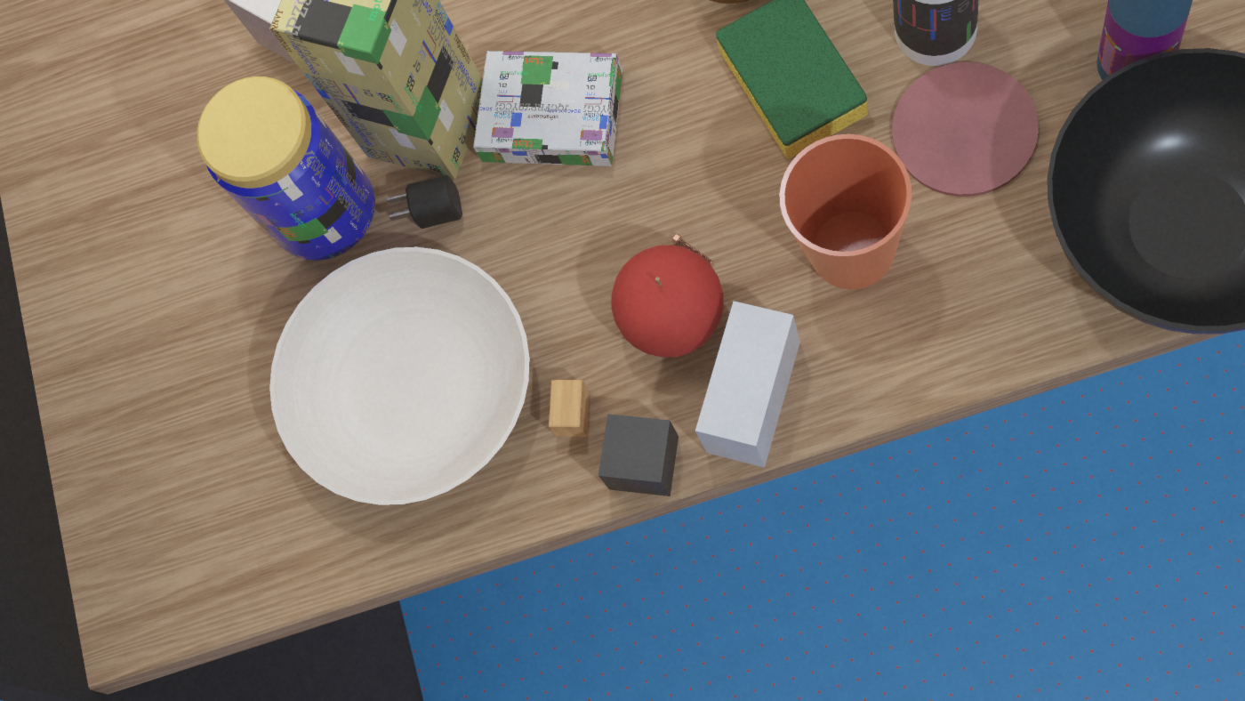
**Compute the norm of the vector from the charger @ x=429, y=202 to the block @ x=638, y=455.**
Around 23.0 centimeters.

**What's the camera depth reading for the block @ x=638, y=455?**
Estimated at 109.2 centimeters.

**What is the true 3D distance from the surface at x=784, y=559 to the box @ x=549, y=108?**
About 91.7 centimeters apart.

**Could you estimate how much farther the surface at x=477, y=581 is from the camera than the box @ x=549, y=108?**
84.5 centimeters behind.

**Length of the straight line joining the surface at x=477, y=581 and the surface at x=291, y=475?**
About 88.4 centimeters apart.

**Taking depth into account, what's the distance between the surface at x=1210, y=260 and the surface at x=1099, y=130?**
My estimate is 10.7 centimeters.

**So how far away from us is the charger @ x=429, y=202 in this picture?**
Depth: 117.6 centimeters.

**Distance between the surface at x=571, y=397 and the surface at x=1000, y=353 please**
27.4 centimeters

